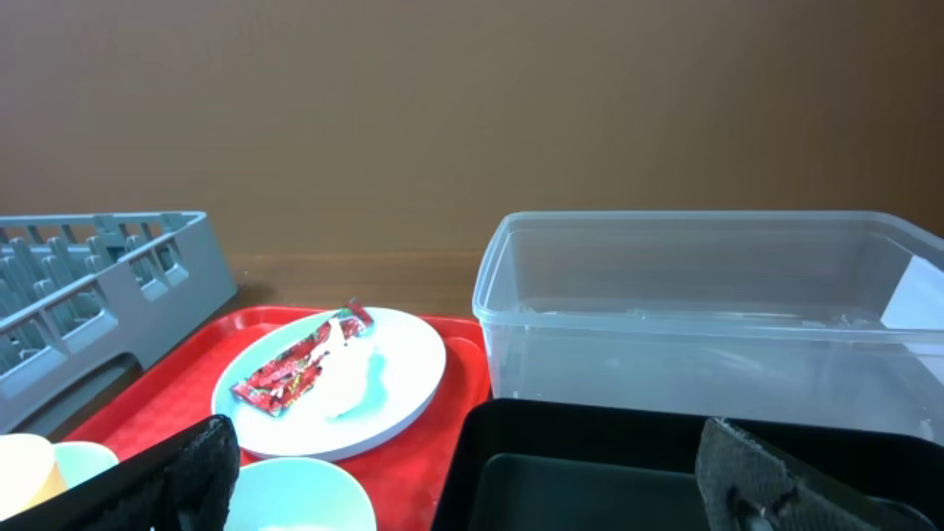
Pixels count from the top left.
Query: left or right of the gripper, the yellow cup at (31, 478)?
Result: My answer: left.
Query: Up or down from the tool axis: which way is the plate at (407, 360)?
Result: In the end effector's frame, the vertical direction toward the plate at (407, 360) is down.
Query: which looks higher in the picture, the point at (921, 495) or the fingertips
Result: In the picture, the fingertips appear higher than the point at (921, 495).
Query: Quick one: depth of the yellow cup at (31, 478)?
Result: Depth: 22.4 centimetres.
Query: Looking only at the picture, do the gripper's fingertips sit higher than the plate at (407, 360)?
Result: No.
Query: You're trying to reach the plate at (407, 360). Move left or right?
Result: Left, I think.
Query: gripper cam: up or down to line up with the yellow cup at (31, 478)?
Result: Go down to aim at the yellow cup at (31, 478).
